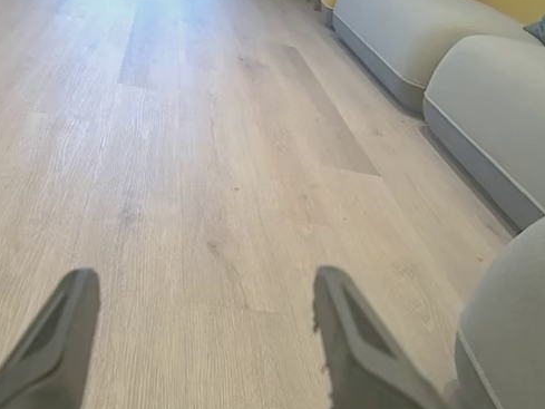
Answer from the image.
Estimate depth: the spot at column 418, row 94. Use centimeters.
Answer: 196.1 cm
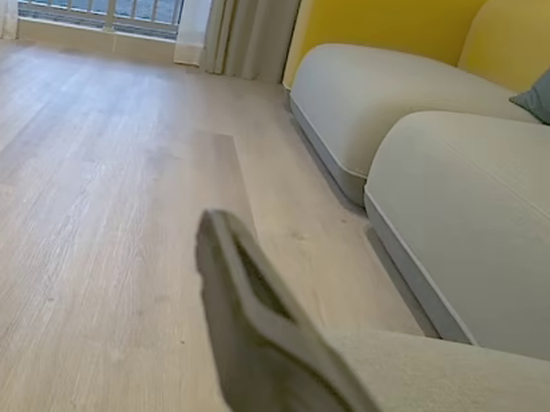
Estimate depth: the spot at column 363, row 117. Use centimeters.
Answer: 191.7 cm
